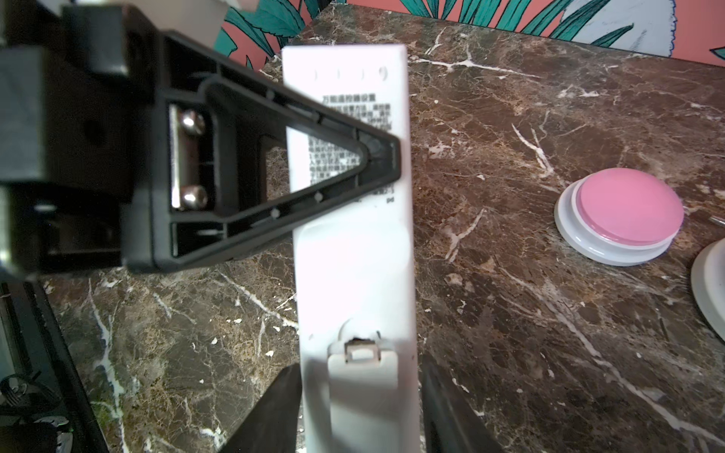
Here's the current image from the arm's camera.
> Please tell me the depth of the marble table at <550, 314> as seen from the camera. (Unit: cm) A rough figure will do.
~22 centimetres
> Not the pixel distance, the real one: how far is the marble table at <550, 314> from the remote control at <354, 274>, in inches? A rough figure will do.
~9 inches
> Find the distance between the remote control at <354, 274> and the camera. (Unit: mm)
~90 millimetres
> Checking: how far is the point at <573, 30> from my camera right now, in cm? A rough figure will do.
~38 centimetres
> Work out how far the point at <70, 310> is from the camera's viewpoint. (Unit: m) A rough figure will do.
~0.34 metres
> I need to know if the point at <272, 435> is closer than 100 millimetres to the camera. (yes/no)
yes
